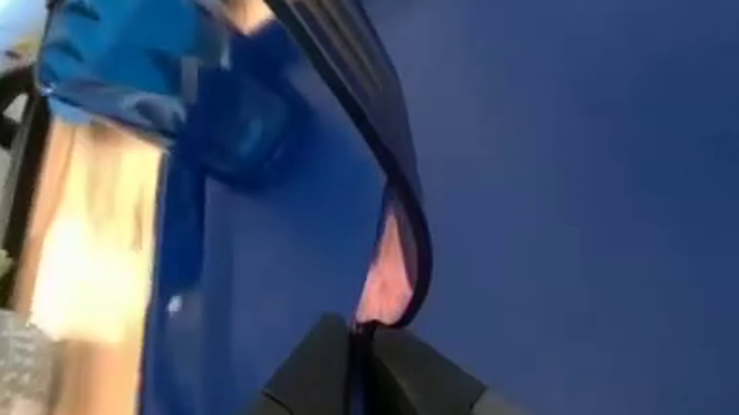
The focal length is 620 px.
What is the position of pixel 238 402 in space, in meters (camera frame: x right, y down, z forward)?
(-0.059, 0.088, 0.273)

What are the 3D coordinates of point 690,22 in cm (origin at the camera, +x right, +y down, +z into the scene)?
(11.3, -6.6, 23.9)

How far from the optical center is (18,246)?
468mm

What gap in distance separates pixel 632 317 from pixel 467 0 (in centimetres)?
17.3

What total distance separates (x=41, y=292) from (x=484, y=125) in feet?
1.10

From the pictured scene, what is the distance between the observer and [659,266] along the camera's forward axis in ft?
0.67

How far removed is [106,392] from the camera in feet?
1.08

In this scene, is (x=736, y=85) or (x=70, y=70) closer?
(x=736, y=85)

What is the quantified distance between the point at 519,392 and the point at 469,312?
0.04 meters

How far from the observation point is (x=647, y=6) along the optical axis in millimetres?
251

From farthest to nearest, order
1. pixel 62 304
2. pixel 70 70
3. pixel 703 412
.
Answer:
pixel 62 304 > pixel 70 70 > pixel 703 412

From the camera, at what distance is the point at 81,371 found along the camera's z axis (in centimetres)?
35.2

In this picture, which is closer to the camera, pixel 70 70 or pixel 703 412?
pixel 703 412

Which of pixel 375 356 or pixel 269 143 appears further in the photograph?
pixel 269 143

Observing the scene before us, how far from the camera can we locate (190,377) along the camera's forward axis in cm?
29.0

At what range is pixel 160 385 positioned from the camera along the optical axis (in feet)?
0.92

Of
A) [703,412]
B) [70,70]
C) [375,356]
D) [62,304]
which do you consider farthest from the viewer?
[62,304]

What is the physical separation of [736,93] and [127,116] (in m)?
0.23

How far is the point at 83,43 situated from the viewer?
0.846 ft

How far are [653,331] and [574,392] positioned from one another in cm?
3.0

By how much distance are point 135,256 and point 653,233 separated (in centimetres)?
28.7

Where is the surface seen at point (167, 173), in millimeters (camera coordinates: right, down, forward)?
(-120, -20, 359)

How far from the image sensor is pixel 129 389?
0.32 metres
